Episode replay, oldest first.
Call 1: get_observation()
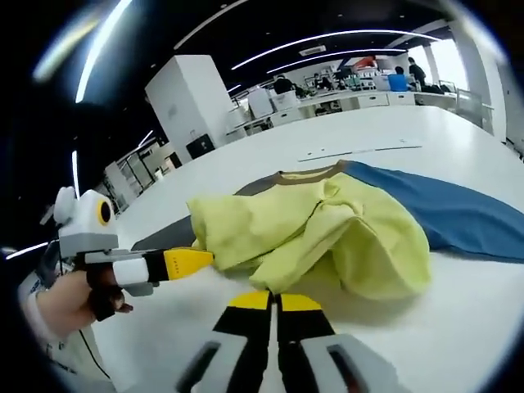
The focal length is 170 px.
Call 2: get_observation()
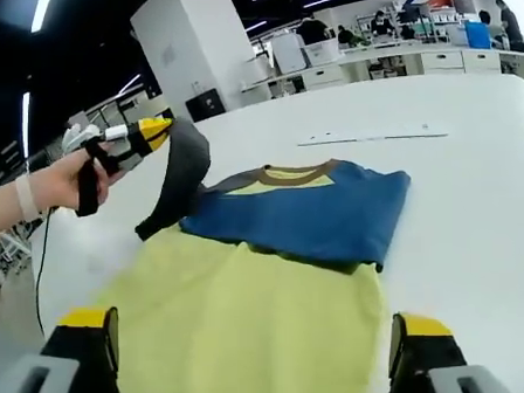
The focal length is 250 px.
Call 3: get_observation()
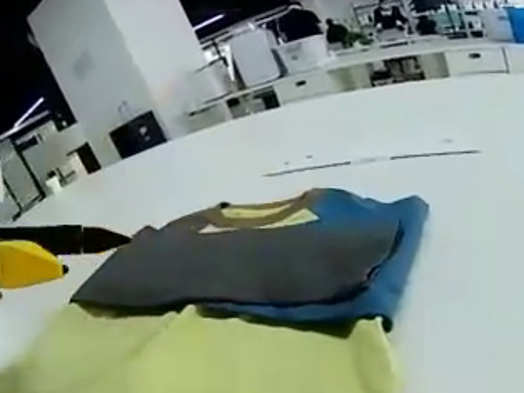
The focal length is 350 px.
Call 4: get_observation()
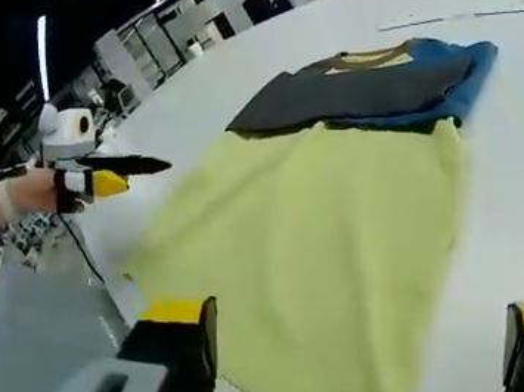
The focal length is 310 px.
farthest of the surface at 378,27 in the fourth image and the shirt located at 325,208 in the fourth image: The surface at 378,27 in the fourth image.
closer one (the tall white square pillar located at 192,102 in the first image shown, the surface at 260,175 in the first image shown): The surface at 260,175 in the first image shown.
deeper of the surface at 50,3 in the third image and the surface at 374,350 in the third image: The surface at 50,3 in the third image.
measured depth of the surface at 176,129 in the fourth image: 67 centimetres.
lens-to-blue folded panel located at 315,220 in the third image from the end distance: 26 centimetres.
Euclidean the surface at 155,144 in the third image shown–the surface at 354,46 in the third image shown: 364 centimetres.
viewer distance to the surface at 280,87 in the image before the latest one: 231 centimetres.
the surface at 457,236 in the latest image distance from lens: 15 centimetres.
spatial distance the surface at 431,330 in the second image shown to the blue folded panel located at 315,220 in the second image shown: 19 centimetres.
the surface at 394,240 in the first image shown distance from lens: 13 centimetres.
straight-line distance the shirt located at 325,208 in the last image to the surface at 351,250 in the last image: 5 centimetres.
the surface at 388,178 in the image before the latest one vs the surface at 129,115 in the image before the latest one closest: The surface at 388,178 in the image before the latest one.
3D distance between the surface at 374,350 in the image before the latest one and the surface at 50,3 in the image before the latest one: 357 centimetres.
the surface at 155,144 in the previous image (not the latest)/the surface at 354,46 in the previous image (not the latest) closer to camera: The surface at 155,144 in the previous image (not the latest).
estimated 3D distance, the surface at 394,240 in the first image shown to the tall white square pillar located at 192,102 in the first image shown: 282 centimetres.
